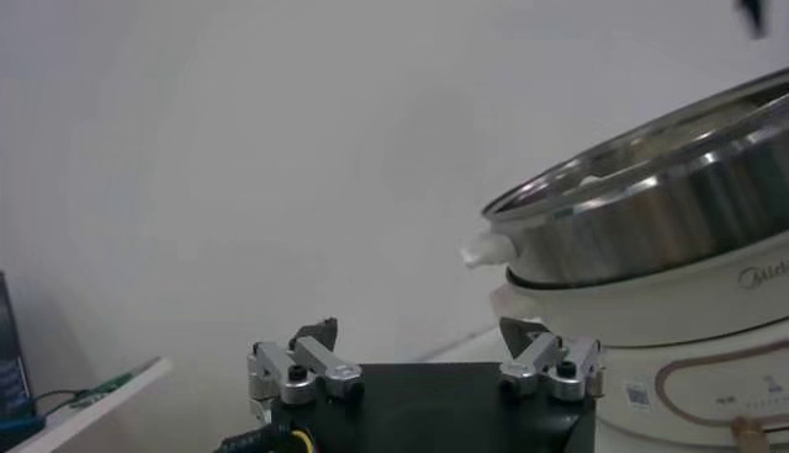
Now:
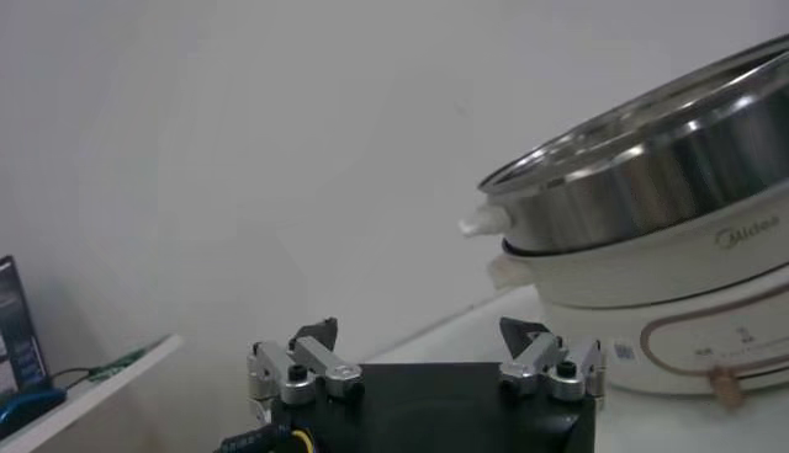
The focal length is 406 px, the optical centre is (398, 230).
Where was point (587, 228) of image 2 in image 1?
[597, 262]
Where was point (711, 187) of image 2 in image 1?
[731, 224]
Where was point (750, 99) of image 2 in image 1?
[771, 131]
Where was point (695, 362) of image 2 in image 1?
[717, 411]
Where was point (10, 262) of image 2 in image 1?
[1, 277]
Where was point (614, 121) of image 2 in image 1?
[623, 147]
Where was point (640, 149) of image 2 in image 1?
[654, 180]
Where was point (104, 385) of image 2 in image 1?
[87, 411]
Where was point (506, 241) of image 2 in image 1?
[510, 271]
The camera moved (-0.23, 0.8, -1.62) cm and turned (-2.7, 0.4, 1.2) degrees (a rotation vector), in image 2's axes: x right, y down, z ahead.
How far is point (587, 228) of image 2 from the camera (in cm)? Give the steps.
In image 1: (597, 262)
Lens distortion: small
Corrected for the turn = (597, 262) rotated by (2.7, -0.4, -1.2) degrees = (593, 239)
Shift in y = 239 - 228 = 11 px
Pixels from centre = 239 - 230 = 9 px
Depth = (focal length * move down - pixels from centre * move ahead) / shift = (406 * 0.8 - 9 * (-1.62)) / 11 = (324.8 - (-14.58)) / 11 = 339.38 / 11 = 30.9 cm
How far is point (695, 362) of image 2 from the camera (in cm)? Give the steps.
In image 1: (717, 411)
Lens distortion: small
Corrected for the turn = (717, 411) rotated by (2.7, -0.4, -1.2) degrees = (710, 381)
Shift in y = 381 - 362 = 19 px
Pixels from centre = 381 - 230 = 151 px
Depth = (focal length * move down - pixels from centre * move ahead) / shift = (406 * 0.8 - 151 * (-1.62)) / 19 = (324.8 - (-244.62)) / 19 = 569.42 / 19 = 30.0 cm
